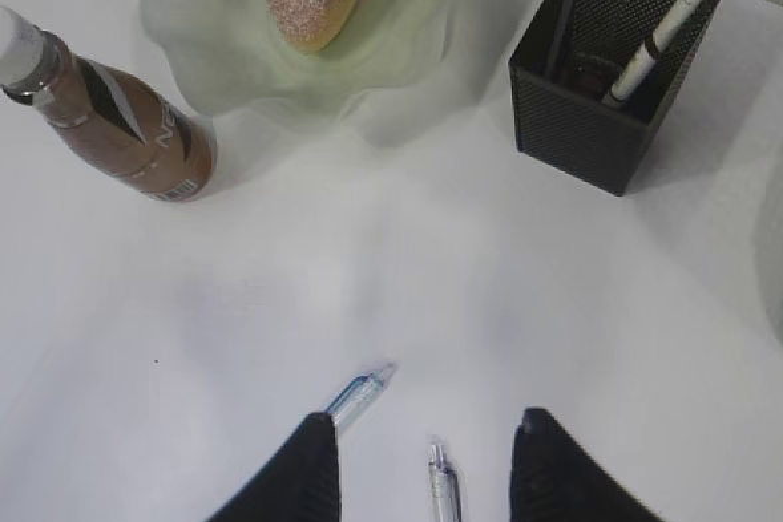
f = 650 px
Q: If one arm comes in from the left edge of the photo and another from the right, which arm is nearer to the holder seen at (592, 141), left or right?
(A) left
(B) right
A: B
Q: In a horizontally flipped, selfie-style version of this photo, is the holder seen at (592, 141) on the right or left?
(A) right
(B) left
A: B
